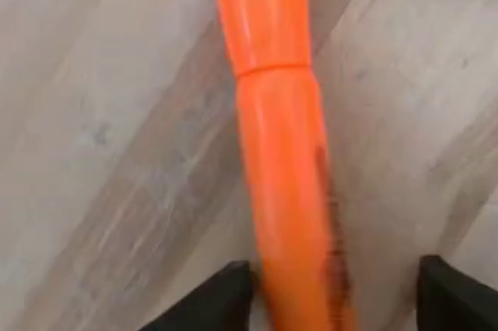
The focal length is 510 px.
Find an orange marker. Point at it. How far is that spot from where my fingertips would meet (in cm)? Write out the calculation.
Where the fingertips would meet: at (326, 278), depth: about 10.9 cm
Orange marker: at (299, 206), depth: about 8.6 cm
Forward = object depth - fingertip depth = 8.6 - 10.9 = -2.3 cm
Right of the fingertips: about -0.7 cm
Down from the fingertips: about -1.6 cm
Straight-line distance = sqrt(forward^2 + right^2 + down^2) = sqrt((-2.3)^2 + (-0.7)^2 + (-1.6)^2) = 2.9 cm
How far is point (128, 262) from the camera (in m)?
0.095
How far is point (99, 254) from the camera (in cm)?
9.4
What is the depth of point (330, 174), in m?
0.089
